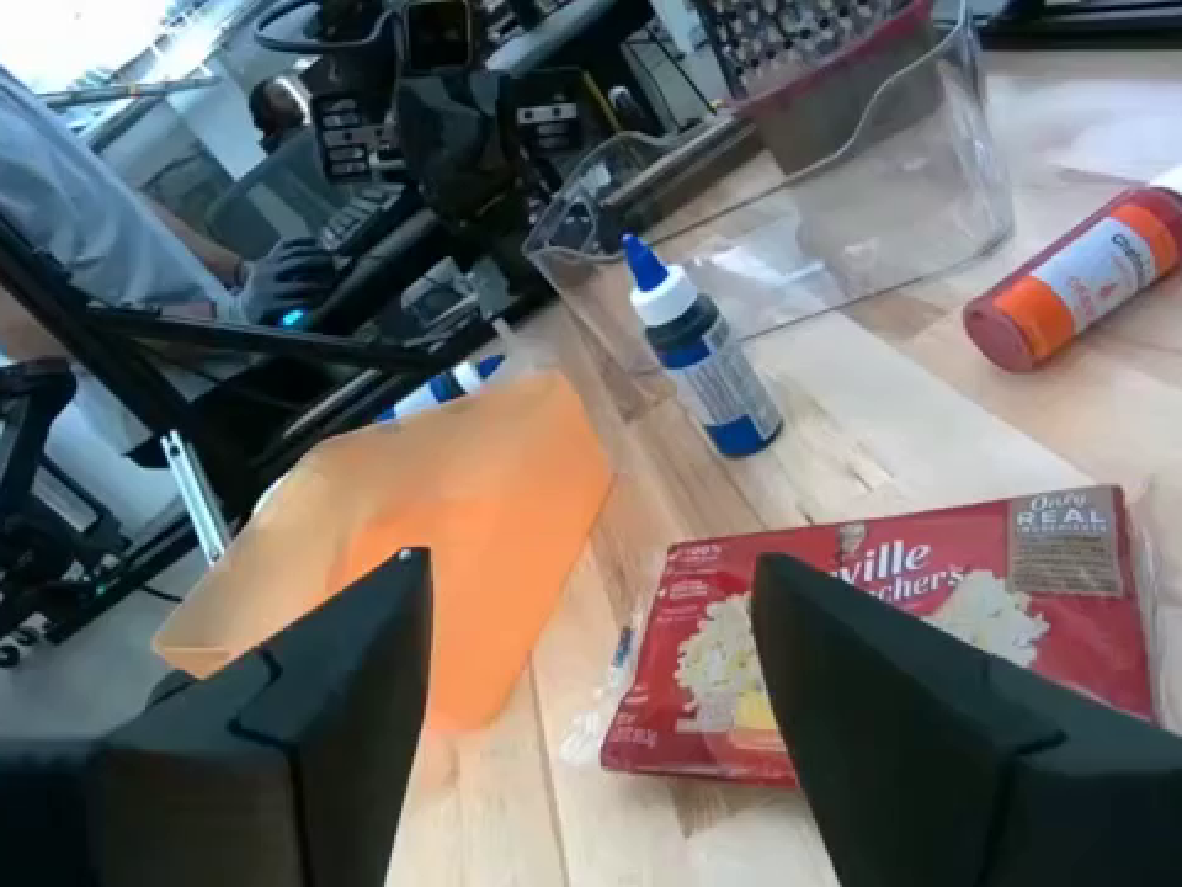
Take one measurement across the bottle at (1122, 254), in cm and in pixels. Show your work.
Actual size ≈ 3.4 cm
Edge pixels: (1094, 215), (1146, 287)
Size in the image = √((1146 − 1094)² + (287 − 215)²) = 89 px
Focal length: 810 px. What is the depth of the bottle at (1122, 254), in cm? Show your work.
Distance = focal length × actual size ÷ size in the image = 810 × 3.4 ÷ 89 = 30.9 cm
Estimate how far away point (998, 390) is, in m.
0.327
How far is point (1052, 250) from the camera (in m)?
0.318
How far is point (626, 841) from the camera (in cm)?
27.5
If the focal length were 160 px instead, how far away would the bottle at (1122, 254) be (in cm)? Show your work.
Distance = focal length × actual size ÷ size in the image = 160 × 3.4 ÷ 89 = 6.1 cm
